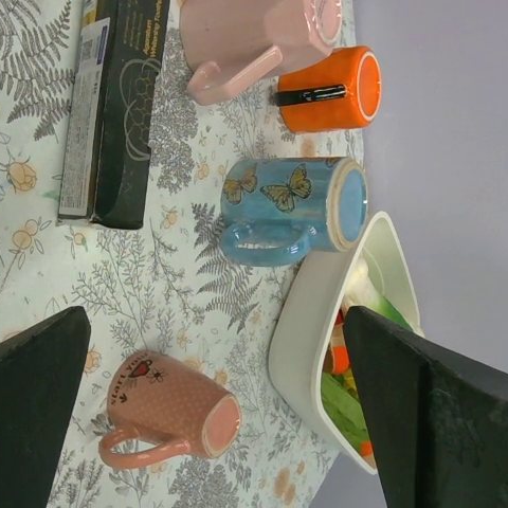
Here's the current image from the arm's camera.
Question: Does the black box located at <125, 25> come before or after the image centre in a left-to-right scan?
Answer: before

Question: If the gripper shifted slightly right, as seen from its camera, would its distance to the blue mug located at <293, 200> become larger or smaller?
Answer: smaller

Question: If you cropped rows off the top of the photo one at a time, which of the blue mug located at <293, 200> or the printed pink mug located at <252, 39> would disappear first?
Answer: the printed pink mug

